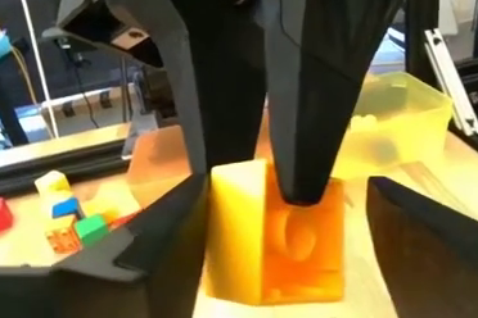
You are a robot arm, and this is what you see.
Q1. Suppose a tracker confused the two and placed the yellow block located at x=275, y=240 at the orange block located at x=61, y=234's location. In the image, is its error toward the left or right?
(A) left
(B) right
A1. A

Q2. If you stood beside the camera facing the same way as the lens, which side is the orange block located at x=61, y=234 on, right or left?
(A) right
(B) left
A2. B

Q3. If a point cloud filter discards everything beyond a cutoff distance, which of the orange block located at x=61, y=234 or the yellow block located at x=275, y=240 could survive while the other is cut?
(A) the yellow block
(B) the orange block
A3. A

Q4. Moving straight from the camera at a steady speed, which of the orange block located at x=61, y=234 or the yellow block located at x=275, y=240 would be reached sooner?
(A) the yellow block
(B) the orange block
A4. A

